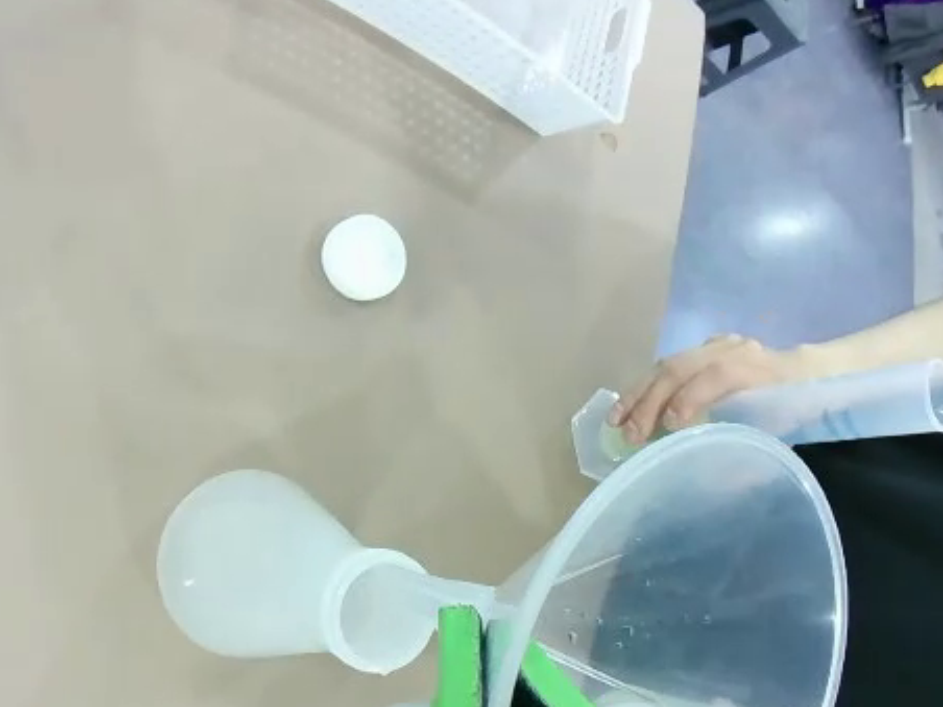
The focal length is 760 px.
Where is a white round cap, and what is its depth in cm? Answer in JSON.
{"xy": [364, 255], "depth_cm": 45.4}
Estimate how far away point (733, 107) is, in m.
2.247
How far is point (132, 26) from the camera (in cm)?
36.7
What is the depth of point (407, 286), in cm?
48.2
